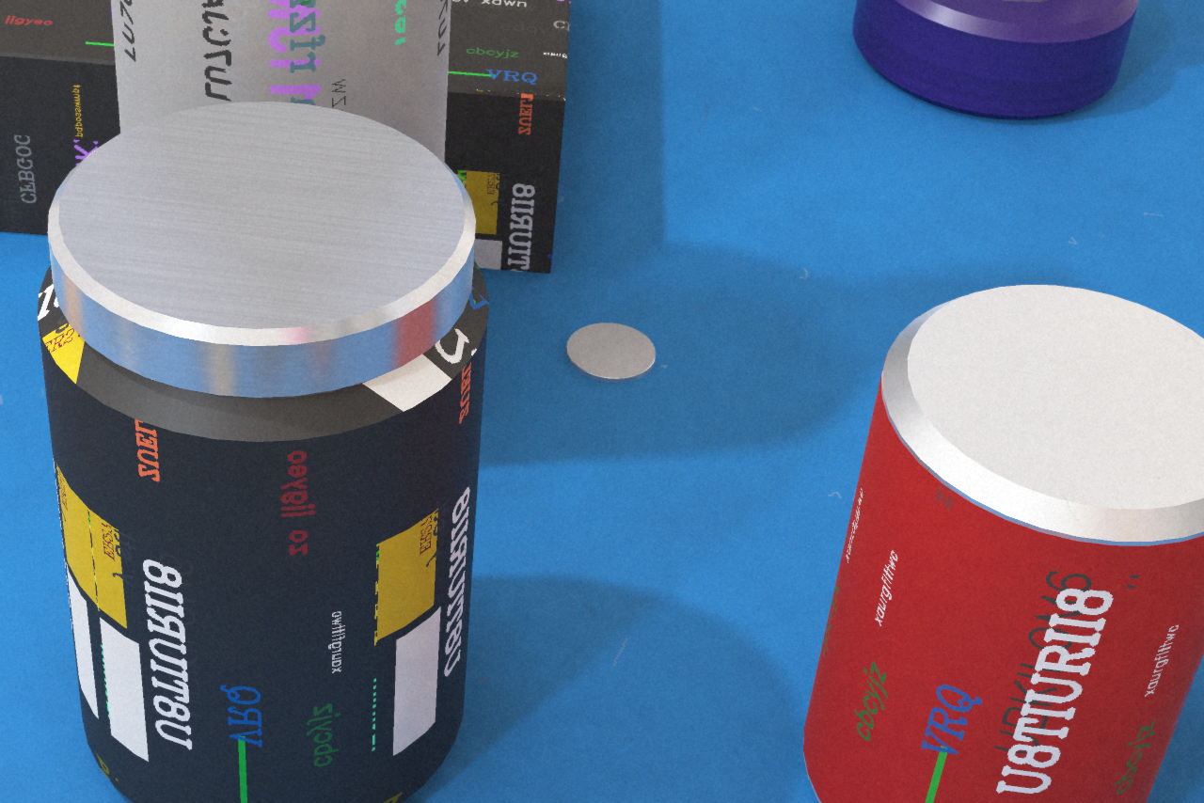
(1) At what distance from the camera does the jar at <266, 452> appear?
Solution: 35.0 cm
(2) Am I right that the coin at <610, 353> is closer to the camera than point <344, 20>, or not?
Solution: no
(3) Between point <1044, 665> and point <740, 39>, what's closest to the camera?
Solution: point <1044, 665>
(4) So how far away from us is point <740, 174> in this picture?
Solution: 63.4 cm
(5) Let me know the depth of point <1129, 710>.
Solution: 38.9 cm
(6) Is point <277, 145> more than 60 cm from where the picture was taken?
Solution: no
(7) How far is point <499, 71> from me, looking through this camera?
Solution: 55.6 cm
